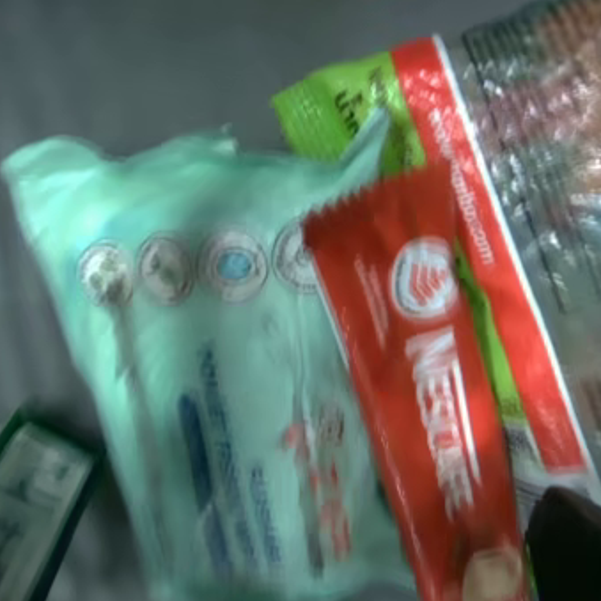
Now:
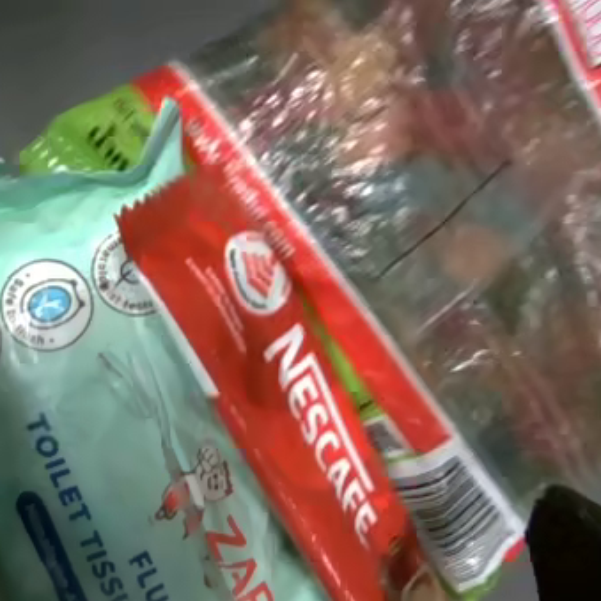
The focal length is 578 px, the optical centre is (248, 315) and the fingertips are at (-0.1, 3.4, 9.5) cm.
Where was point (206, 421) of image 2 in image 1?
[335, 386]
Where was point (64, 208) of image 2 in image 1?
[267, 186]
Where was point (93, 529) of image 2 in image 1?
[226, 437]
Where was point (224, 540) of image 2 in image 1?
[322, 479]
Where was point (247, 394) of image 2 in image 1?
[372, 377]
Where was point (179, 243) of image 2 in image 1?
[354, 243]
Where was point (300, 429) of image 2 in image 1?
[420, 415]
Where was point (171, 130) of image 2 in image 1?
[375, 133]
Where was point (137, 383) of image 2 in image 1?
[286, 344]
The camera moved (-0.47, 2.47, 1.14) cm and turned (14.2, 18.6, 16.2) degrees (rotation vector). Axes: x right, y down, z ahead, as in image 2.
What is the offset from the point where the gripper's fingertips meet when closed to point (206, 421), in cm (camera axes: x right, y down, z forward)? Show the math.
Same point in image 1: (335, 386)
Lens distortion: small
Corrected for the turn = (335, 386) rotated by (-14.2, -18.6, -16.2) degrees = (186, 536)
Disparity in y = 536 − 421 = 115 px
Pixels from centre = 536 − 315 = 221 px
Depth = (focal length × move down − pixels from centre × move ahead) / disparity = (578 × 2.47 − 221 × 1.14) / 115 = (1427.66 − 251.94) / 115 = 1175.72 / 115 = 10.2 cm
Right of the camera = (x − centre x) × depth / focal length = (206 − 248) × 10.2 / 578 = -0.7 cm
Down from the camera = (y − centre y) × depth / focal length = (421 − 315) × 10.2 / 578 = 1.9 cm
From the fingertips = (right, down, depth) − fingertips = (-0.7, 1.9, 10.2) − (-0.1, 3.4, 9.5) = (-0.6, -1.5, 0.7) cm
Would closing now pinch that exact spot? maybe
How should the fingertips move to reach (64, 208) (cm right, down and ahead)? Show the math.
Same point in image 1: (267, 186)
Lens distortion: small
Corrected for the turn = (267, 186) rotated by (-14.2, -18.6, -16.2) degrees = (60, 355)
Disparity in y = 355 − 208 = 147 px
Pixels from centre = 355 − 315 = 40 px
Depth = (focal length × move down − pixels from centre × move ahead) / disparity = (578 × 2.47 − 40 × 1.14) / 147 = (1427.66 − 45.6) / 147 = 1382.06 / 147 = 9.4 cm
Right of the camera = (x − centre x) × depth / focal length = (64 − 248) × 9.4 / 578 = -3.0 cm
Down from the camera = (y − centre y) × depth / focal length = (208 − 315) × 9.4 / 578 = -1.7 cm
From the fingertips = (right, down, depth) − fingertips = (-3.0, -1.7, 9.4) − (-0.1, 3.4, 9.5) = (-2.9, -5.1, -0.1) cm
Would closing now pinch that exact spot? no
